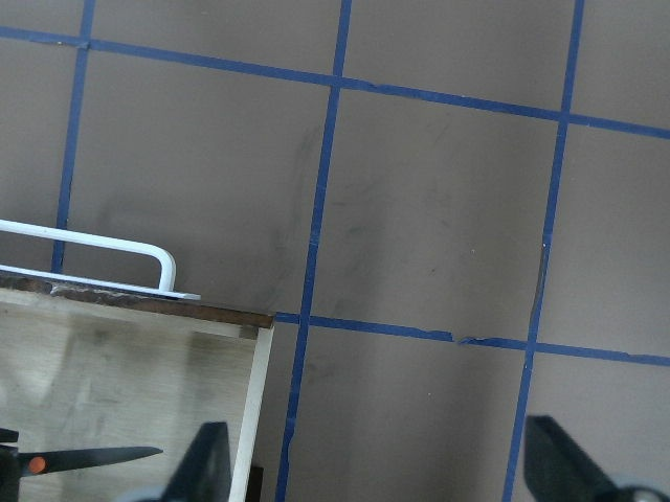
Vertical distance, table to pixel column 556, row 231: 0.0 centimeters
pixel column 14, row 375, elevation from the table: 11.2 centimeters
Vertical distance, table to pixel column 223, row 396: 11.0 centimeters
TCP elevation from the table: 33.1 centimeters
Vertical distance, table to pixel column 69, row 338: 10.7 centimeters
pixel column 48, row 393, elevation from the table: 11.3 centimeters
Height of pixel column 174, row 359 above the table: 10.7 centimeters
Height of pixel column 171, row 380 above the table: 11.0 centimeters
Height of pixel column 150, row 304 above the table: 16.8 centimeters
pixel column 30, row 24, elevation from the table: 0.0 centimeters
